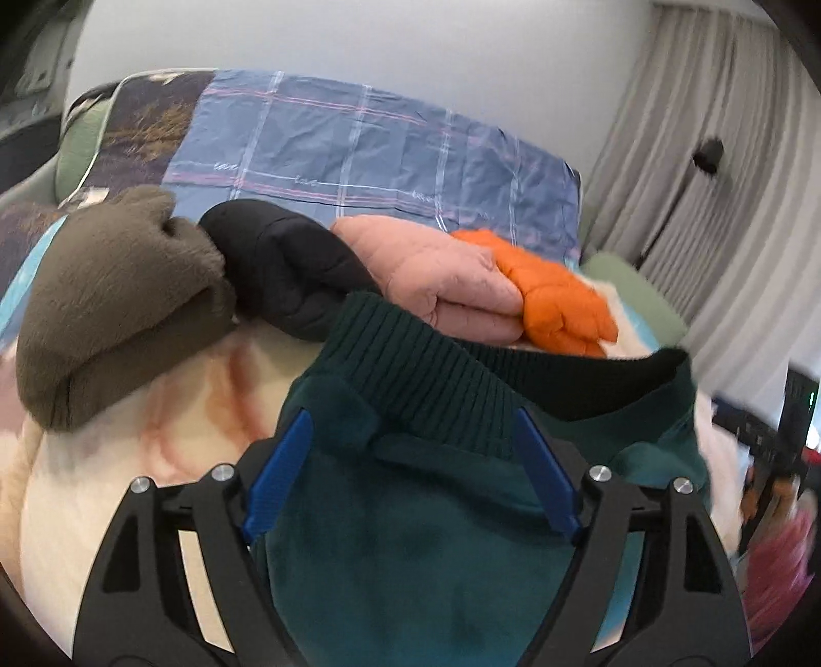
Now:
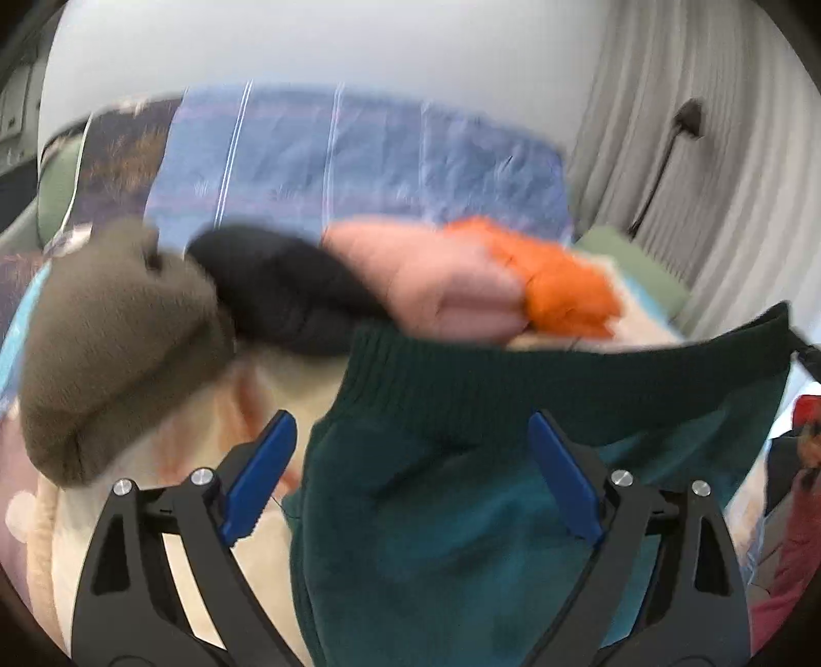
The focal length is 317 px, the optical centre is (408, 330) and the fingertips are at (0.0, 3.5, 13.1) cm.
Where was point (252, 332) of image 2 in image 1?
[251, 307]
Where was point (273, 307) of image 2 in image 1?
[275, 283]
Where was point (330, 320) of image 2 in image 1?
[328, 304]
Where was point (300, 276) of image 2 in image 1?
[306, 254]
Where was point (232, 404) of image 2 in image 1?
[224, 372]
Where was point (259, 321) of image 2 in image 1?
[259, 296]
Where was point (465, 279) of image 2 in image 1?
[464, 281]
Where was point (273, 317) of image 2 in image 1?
[273, 293]
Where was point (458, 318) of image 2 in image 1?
[454, 317]
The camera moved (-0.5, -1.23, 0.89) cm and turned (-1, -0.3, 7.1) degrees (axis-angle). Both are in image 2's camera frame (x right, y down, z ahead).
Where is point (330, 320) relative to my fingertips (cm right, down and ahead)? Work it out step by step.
Match in image 1: (328, 304)
Lens distortion: small
Corrected for the turn = (328, 304) rotated by (1, 0.3, -7.1) degrees = (327, 308)
Disparity in y = 308 − 320 = -12 px
Pixels from centre = 308 − 330 = -22 px
Depth = (focal length × move down − pixels from centre × move ahead) / disparity = (317 × (-1.23) − (-22) × 0.89) / (-12) = (-389.91 − (-19.58)) / (-12) = -370.33 / (-12) = 30.9 cm
Right of the camera = (x − centre x) × depth / focal length = (330 − 408) × 30.9 / 317 = -7.6 cm
Down from the camera = (y − centre y) × depth / focal length = (320 − 330) × 30.9 / 317 = -1.0 cm
Offset = (right, down, depth) − fingertips = (-7.6, -1.0, 30.9) − (0.0, 3.5, 13.1) = (-7.6, -4.5, 17.8) cm
If I closed now, would that point be between the fingertips? no
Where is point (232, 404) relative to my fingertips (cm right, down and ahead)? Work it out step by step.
Match in image 1: (224, 372)
Lens distortion: too large to triangulate
Depth ≈ 25.2 cm
Right of the camera ≈ -16.1 cm
Down from the camera ≈ 6.8 cm
Offset = (right, down, depth) − fingertips = (-16.1, 6.8, 25.2) − (0.0, 3.5, 13.1) = (-16.1, 3.3, 12.1) cm
If I closed now, would that point be between the fingertips? no
